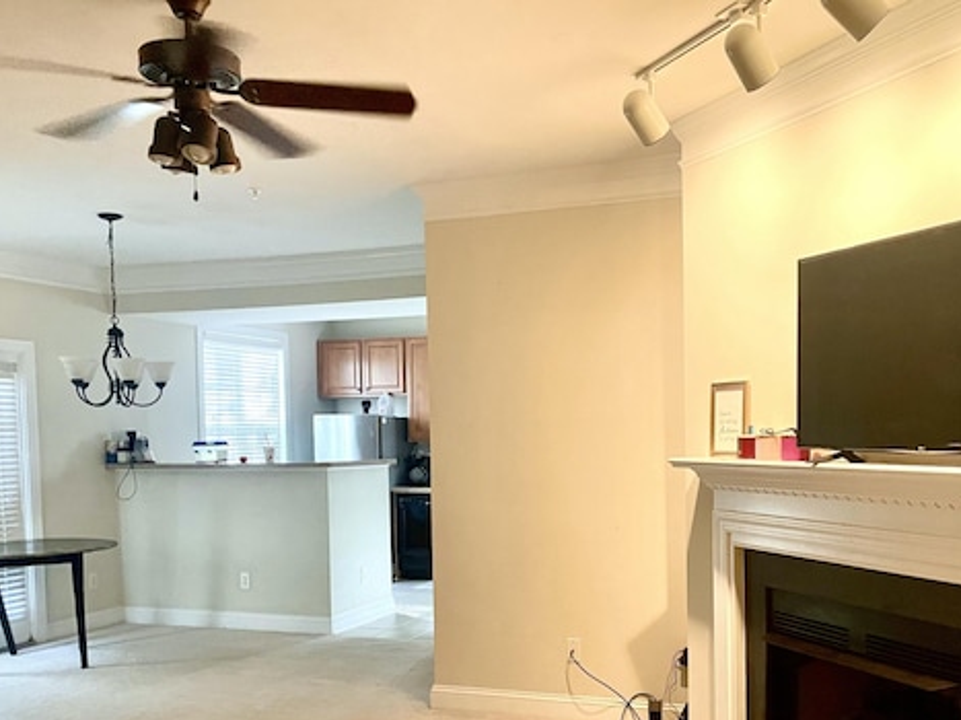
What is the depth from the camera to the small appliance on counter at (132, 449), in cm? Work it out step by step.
Edges: (104, 452), (152, 452)
Actual span parallel to the image plane ≈ 34.7 cm
Span in pixels = 152 - 104 = 48 px
Focal length ≈ 950 px
Distance from the camera = focal length · actual span / span in pixels = 950 · 34.7 / 48 = 686.8 cm
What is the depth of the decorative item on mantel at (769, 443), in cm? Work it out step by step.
Edges: (737, 448), (809, 449)
Actual span parallel to the image plane ≈ 24.4 cm
Span in pixels = √((809 - 737)² + (449 - 448)²) = 72 px
Distance from the camera = focal length · actual span / span in pixels = 950 · 24.4 / 72 = 321.9 cm
